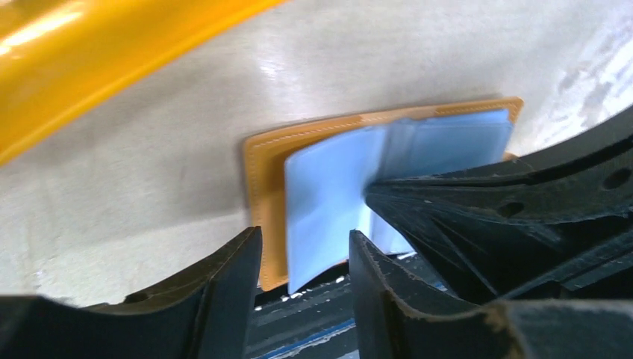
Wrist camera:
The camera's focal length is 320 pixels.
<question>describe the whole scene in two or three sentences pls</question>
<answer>A flat item with a blue middle and a tan border lies on a grey speckled surface, with black gripper fingers at the bottom edge. A black jaw-like part reaches in from the right over the item. Part of a glossy yellow-orange object shows in the top left corner.</answer>
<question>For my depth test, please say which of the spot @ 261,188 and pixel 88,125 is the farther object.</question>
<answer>The spot @ 261,188 is the farther one.</answer>
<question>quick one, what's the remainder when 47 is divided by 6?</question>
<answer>The remainder is 5, since 6 times 7 is 42.</answer>
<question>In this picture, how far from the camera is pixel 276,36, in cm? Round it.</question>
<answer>I'd say 12 centimetres.</answer>
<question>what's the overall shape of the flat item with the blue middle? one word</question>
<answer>Rectangular</answer>
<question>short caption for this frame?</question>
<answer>Black gripper at a blue and tan item</answer>
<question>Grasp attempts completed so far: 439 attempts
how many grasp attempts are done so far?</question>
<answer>439 attempts</answer>
